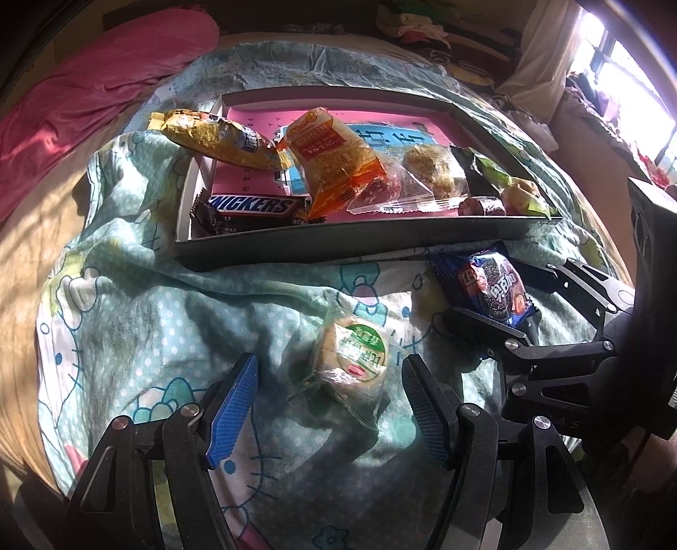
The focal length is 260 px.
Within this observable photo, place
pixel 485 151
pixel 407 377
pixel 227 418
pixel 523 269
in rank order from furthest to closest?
pixel 485 151 > pixel 523 269 > pixel 407 377 > pixel 227 418

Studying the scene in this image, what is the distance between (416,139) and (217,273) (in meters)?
0.245

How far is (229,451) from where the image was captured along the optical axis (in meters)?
0.074

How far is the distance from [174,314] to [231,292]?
3.2 centimetres

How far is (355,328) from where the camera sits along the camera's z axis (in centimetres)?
11.6

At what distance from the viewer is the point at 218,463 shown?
0.206ft

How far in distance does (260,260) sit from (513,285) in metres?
0.159

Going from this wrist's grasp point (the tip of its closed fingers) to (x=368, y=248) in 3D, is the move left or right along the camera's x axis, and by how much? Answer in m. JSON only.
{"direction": "right", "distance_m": 0.020}

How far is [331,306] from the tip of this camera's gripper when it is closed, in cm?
2.7

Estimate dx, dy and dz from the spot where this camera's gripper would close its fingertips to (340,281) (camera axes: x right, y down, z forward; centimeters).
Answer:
(0.4, -3.9, 1.2)

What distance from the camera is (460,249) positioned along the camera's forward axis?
16.2cm

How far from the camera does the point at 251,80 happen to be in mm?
304

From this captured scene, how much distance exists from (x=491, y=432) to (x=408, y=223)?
0.108 m

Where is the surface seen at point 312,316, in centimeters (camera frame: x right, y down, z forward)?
(-1.1, 1.4, 13.2)

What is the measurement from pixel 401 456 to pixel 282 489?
0.059 metres

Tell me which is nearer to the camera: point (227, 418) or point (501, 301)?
point (227, 418)

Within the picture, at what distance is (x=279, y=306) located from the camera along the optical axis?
0.427 ft

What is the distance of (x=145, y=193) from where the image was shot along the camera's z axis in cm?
16.9

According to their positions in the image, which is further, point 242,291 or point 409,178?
point 409,178

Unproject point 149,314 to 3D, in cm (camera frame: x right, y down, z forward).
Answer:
(-9.2, 1.2, 10.6)

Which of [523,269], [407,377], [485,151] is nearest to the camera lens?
[407,377]

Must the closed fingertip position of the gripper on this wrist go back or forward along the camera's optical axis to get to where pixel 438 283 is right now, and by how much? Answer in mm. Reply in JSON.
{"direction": "forward", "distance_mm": 25}

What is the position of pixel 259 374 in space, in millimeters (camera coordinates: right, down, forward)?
(-34, 39, 113)

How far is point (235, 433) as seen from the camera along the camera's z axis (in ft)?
0.269

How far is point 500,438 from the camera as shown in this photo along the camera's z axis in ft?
0.202

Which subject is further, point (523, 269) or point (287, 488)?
point (523, 269)

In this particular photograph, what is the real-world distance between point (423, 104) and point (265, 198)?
278 mm
